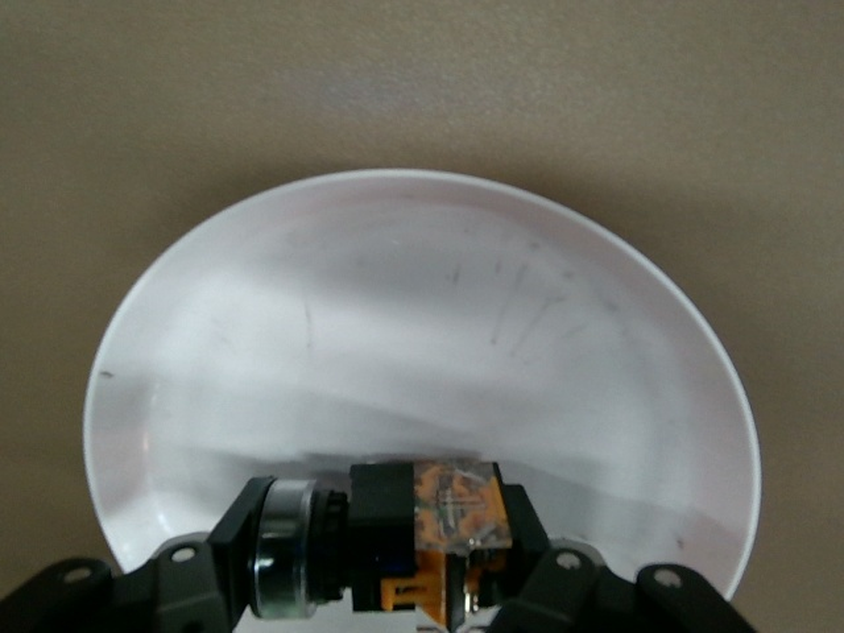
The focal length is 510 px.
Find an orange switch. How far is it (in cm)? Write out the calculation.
Location: (441, 522)
Edges: (416, 530), (506, 556)
Span in pixels = sqrt((506 - 416)^2 + (556 - 530)^2) = 94 px
Real span: about 2.3 cm
Depth = focal length * real span / span in pixels = 510 * 2.3 / 94 = 12.5 cm
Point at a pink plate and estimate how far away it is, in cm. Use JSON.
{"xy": [422, 318], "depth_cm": 13.9}
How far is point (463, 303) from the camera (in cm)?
13.7
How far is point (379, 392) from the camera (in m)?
0.148
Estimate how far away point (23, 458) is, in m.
0.172
